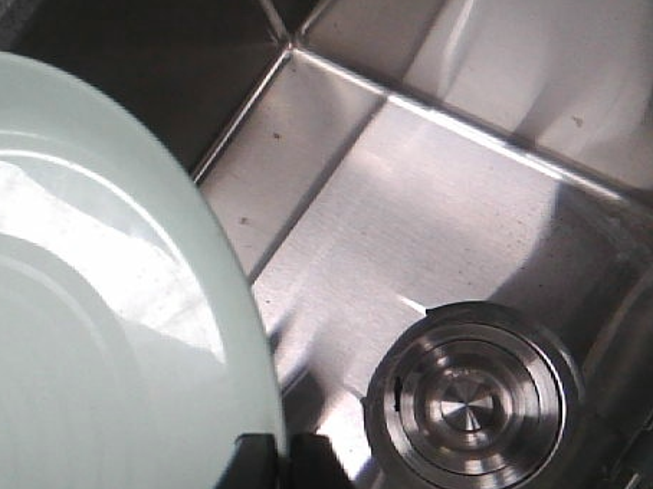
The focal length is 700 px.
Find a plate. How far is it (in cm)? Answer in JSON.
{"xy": [48, 355], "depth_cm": 15.5}
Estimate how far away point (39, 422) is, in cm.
15.4
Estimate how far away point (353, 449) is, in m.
0.450
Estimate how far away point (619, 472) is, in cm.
27.8
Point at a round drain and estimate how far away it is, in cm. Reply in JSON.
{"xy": [473, 396], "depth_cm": 42.9}
